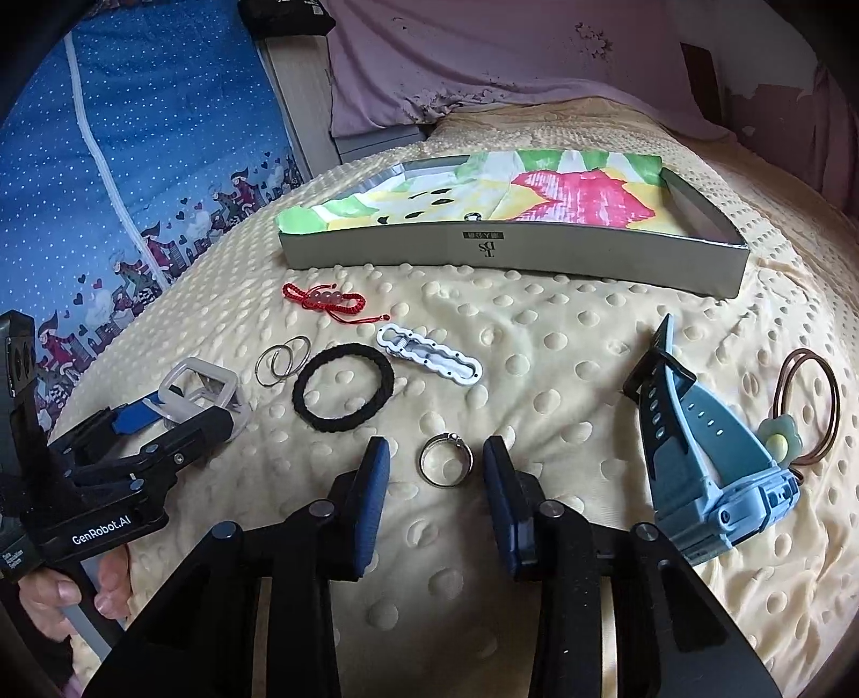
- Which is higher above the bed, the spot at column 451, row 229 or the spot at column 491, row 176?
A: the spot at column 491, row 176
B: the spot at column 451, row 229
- B: the spot at column 451, row 229
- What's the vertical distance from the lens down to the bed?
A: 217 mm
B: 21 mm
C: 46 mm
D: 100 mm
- D: 100 mm
